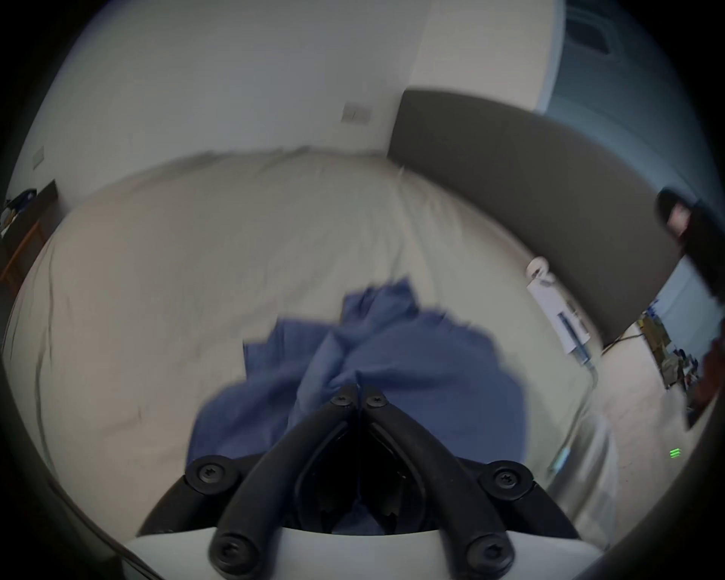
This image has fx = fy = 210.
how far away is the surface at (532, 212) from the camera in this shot About 55.1 centimeters.
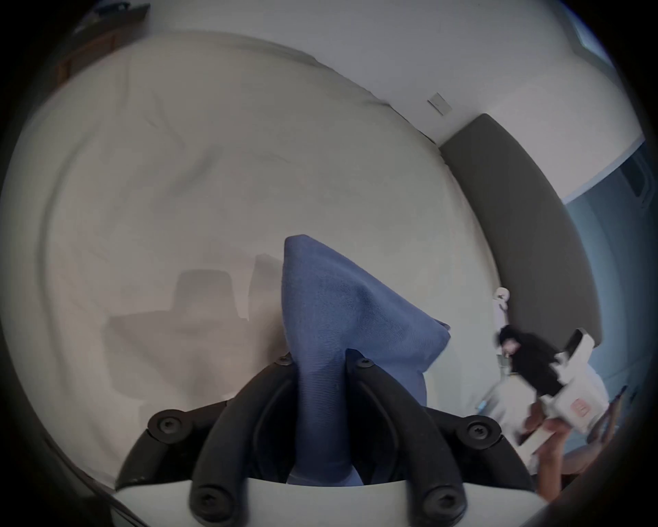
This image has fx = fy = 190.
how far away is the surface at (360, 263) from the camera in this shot About 25.6 centimeters.
